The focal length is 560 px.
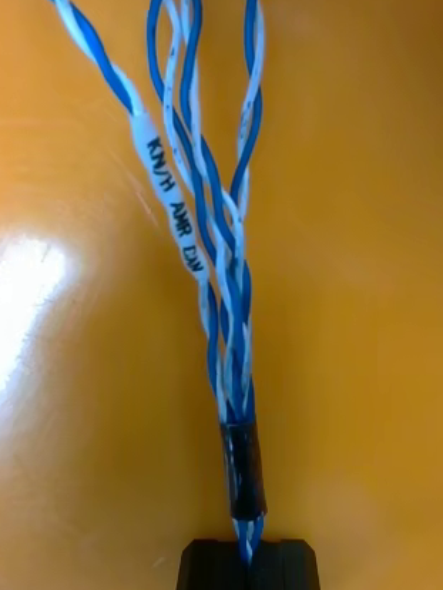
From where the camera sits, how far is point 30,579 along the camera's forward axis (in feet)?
0.344

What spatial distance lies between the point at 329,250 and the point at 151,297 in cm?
2.8

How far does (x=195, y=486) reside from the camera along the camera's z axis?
9.8 centimetres

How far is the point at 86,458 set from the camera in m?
0.096

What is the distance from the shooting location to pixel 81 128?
0.262 feet

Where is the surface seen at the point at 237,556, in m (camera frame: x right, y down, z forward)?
(0.003, 0.045, 0.098)

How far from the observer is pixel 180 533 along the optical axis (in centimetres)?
10.2

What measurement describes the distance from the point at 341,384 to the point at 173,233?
0.118ft

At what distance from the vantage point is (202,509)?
3.94 inches

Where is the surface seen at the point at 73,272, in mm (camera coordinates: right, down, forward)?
(-22, -3, 86)

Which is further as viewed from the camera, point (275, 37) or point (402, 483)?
point (402, 483)

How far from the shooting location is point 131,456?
9.6cm

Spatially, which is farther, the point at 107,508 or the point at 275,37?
the point at 107,508

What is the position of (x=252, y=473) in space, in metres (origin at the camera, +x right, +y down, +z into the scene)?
(0.005, 0.029, 0.093)

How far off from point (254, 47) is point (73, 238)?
3.8 centimetres

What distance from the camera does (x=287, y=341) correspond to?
0.289ft

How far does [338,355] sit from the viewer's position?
3.51 inches

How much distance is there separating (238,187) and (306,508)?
0.057m

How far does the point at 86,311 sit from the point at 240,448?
0.033m

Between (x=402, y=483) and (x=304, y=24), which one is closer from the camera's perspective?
(x=304, y=24)

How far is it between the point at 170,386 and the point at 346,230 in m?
0.038
